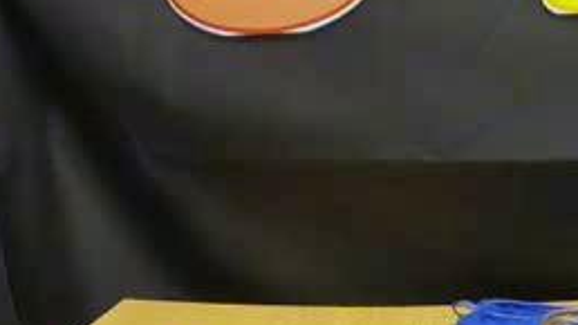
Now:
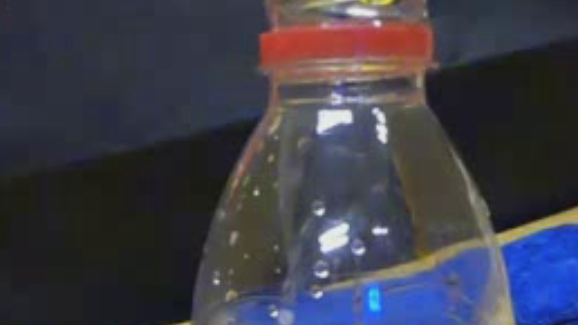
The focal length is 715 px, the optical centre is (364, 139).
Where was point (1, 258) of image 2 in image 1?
[291, 223]
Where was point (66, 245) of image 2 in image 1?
[352, 225]
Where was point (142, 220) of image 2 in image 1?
[425, 218]
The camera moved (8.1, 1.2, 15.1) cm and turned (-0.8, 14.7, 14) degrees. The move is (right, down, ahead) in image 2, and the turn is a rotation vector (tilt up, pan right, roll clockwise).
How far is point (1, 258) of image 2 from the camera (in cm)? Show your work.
Match in image 1: (291, 223)
Lens distortion: too large to triangulate
Estimated depth ≈ 57.5 cm
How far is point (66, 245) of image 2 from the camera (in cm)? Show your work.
Match in image 1: (352, 225)
Lens distortion: too large to triangulate
Estimated depth ≈ 57.8 cm
